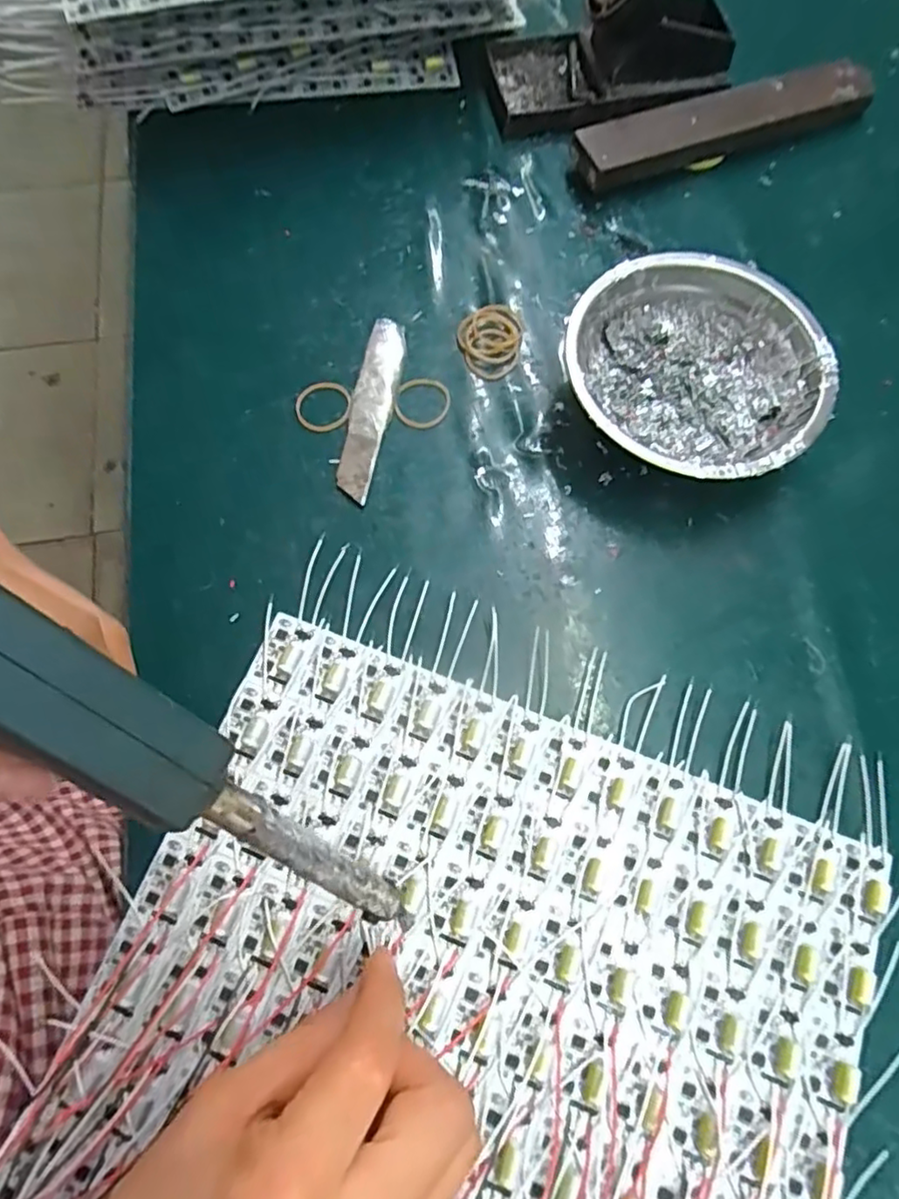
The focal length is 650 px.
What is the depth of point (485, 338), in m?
0.35
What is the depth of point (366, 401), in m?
0.33
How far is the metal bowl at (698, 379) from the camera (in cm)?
32.8
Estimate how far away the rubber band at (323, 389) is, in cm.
34.2
